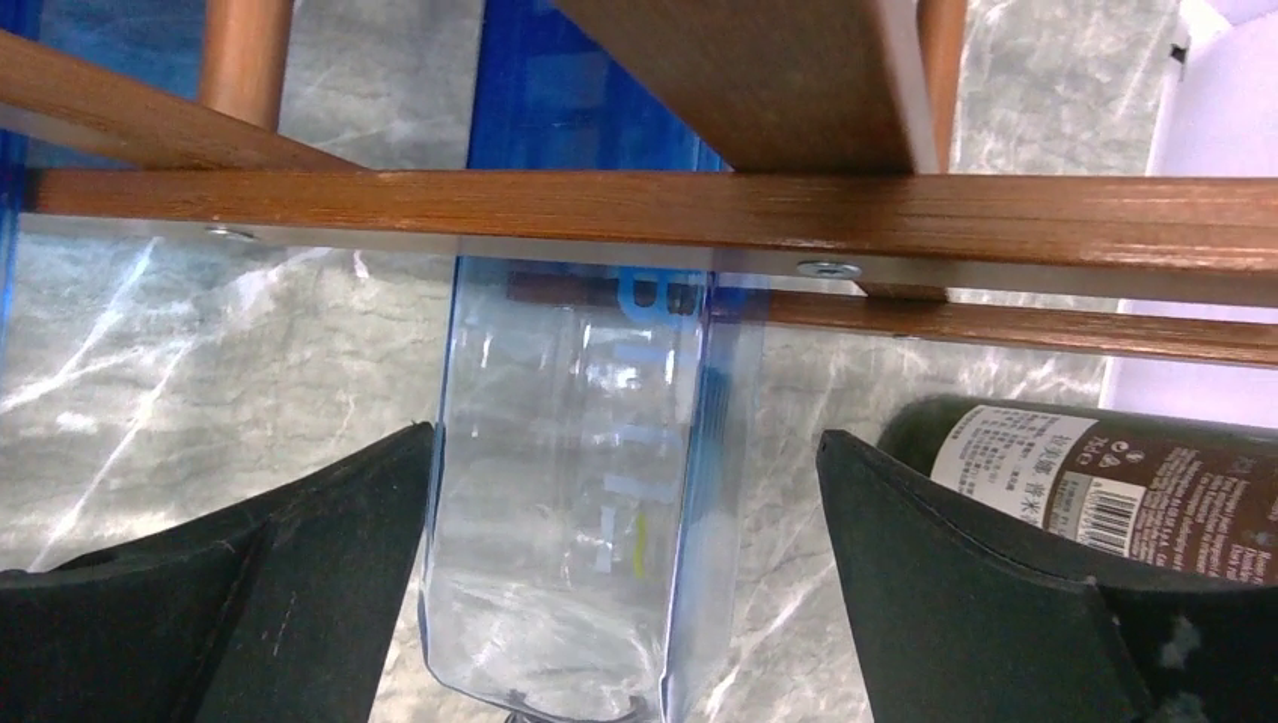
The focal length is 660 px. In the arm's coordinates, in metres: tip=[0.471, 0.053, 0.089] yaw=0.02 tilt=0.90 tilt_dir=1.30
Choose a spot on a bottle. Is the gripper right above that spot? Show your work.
Bottle: at (1143, 485)
Where the gripper would land: (554, 407)
Error right in the image: about 0.140 m
Error up in the image: about -0.017 m
Image right, in the arm's axes = (cos(yaw), sin(yaw)) = (cos(0.02), sin(0.02)) = (1.000, 0.020)
Image up, in the arm's axes = (-sin(yaw), cos(yaw)) = (-0.020, 1.000)
Move = error right * image right + error up * image up = 0.140 * (1.000, 0.020) + (-0.017) * (-0.020, 1.000) = (0.140, -0.014) m
New position = tip + move = (0.471, 0.053) + (0.140, -0.014) = (0.611, 0.039) m
Length of the move = sqrt(0.140^2 + (-0.014)^2) = 0.141 m
Lined up (within 0.02 m)? 0.141 >= 0.02, so no
